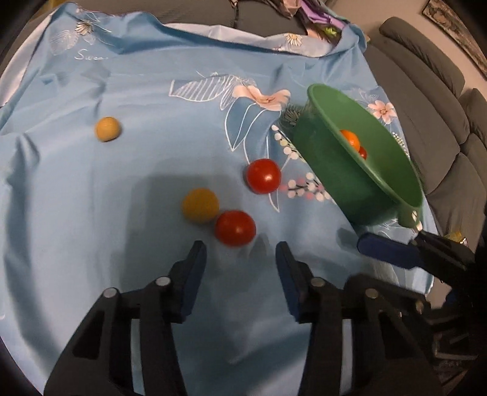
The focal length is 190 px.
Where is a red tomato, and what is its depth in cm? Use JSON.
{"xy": [234, 227], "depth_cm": 12.4}
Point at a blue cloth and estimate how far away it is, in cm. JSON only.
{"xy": [92, 217], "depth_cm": 10.8}
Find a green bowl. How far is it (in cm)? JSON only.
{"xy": [377, 189], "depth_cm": 12.4}
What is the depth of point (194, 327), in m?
0.098
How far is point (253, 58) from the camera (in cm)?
36.2
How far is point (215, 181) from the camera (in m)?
0.161
